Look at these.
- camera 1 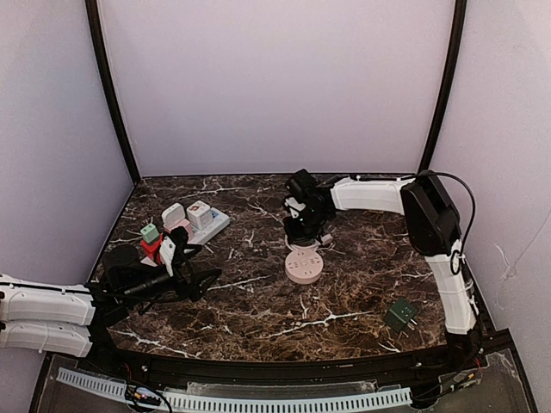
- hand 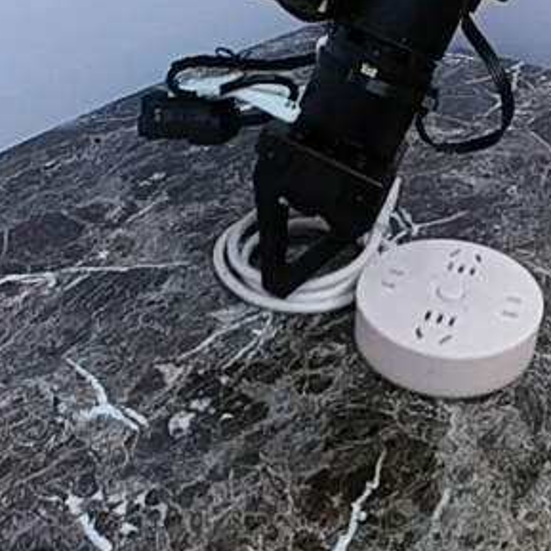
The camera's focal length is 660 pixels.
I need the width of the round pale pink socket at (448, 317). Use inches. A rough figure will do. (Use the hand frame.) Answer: 4 inches
